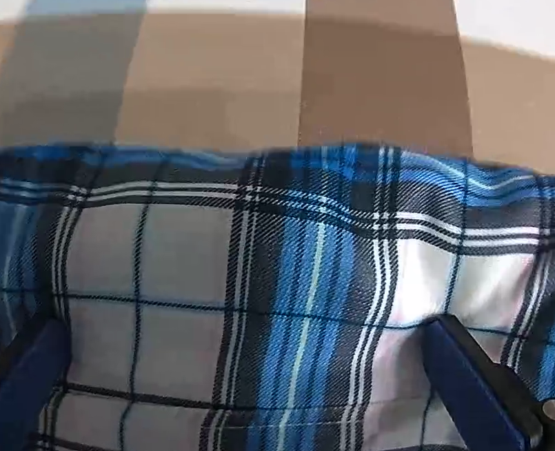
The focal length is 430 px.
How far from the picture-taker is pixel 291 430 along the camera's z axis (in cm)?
10.6

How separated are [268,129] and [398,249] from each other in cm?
5.6

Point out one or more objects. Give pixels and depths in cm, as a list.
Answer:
- plaid garment (235, 267): 10.4 cm

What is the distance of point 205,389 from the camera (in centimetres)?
10.5

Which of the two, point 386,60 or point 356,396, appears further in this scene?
point 386,60

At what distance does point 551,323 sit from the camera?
0.110m

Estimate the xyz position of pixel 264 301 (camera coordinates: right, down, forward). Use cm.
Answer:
(-0.3, 1.9, 10.4)

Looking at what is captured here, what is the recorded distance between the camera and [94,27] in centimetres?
13.7

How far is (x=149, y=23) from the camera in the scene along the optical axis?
0.454 ft

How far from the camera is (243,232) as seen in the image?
104mm

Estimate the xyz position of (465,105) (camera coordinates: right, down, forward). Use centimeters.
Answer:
(6.9, -4.2, 13.9)

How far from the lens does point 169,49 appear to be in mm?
136

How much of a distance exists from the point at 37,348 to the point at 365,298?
8.1 centimetres

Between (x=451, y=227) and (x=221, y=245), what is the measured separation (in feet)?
0.202

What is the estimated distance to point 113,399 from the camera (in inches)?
4.07

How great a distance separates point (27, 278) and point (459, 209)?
0.122 m

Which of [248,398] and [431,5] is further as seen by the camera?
[431,5]

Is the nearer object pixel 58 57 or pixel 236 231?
pixel 236 231
